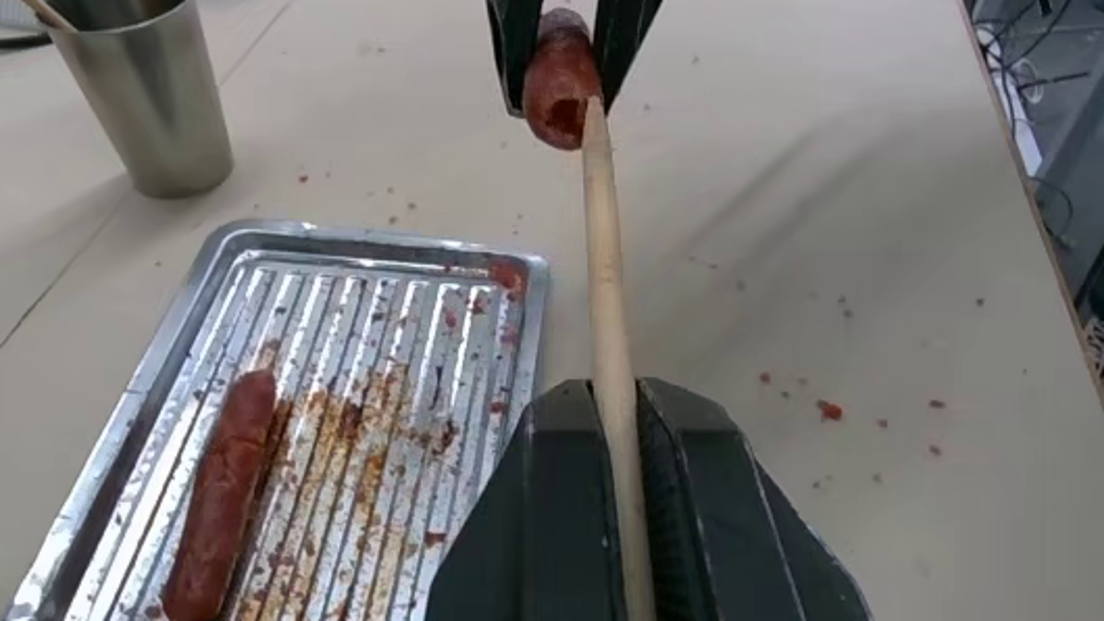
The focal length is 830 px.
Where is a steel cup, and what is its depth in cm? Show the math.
Location: (148, 80)
Opposite edges: (88, 98), (211, 69)
Size in the image = √((211 − 88)² + (98 − 69)²) = 126 px
Physical size ≈ 5.2 cm
Depth = focal length × physical size / size in the image = 830 × 5.2 / 126 = 34.3 cm
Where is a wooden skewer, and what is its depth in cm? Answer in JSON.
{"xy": [605, 292], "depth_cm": 11.2}
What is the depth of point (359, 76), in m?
0.458
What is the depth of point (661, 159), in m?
0.393
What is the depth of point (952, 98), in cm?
43.1
